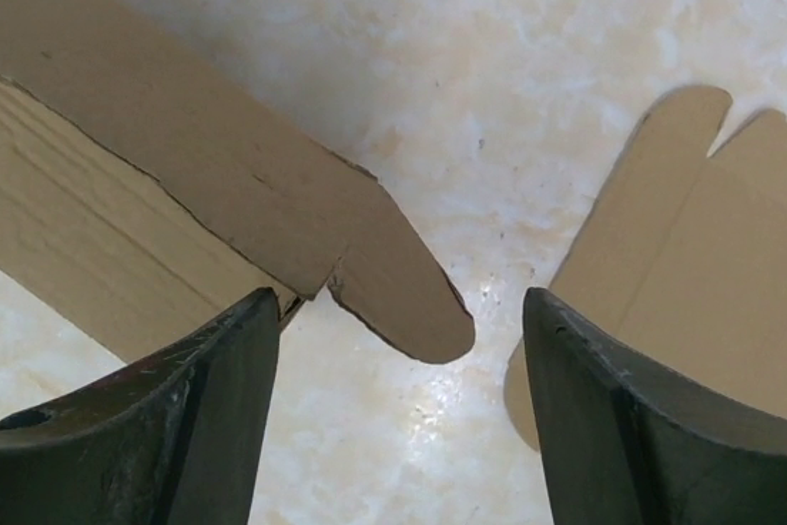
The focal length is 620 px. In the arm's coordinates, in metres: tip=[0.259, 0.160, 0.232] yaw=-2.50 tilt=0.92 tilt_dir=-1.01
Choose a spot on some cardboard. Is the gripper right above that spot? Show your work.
Cardboard: pixel (62, 133)
Going straight down, the gripper lands at: (394, 290)
Gap right in the image ≈ -0.095 m
Gap up in the image ≈ 0.045 m
Image right, in the arm's axes = (cos(yaw), sin(yaw)) = (cos(-2.50), sin(-2.50)) = (-0.801, -0.598)
Image up, in the arm's axes = (-sin(yaw), cos(yaw)) = (0.598, -0.801)
Move = gap right * image right + gap up * image up = -0.095 * (-0.801, -0.598) + 0.045 * (0.598, -0.801) = (0.103, 0.021) m
Goal = tip + move = (0.259, 0.160) + (0.103, 0.021) = (0.362, 0.181) m
Distance to move = sqrt(0.103^2 + 0.021^2) = 0.105 m
Lined up (within 0.02 m)? 0.105 >= 0.02, so no
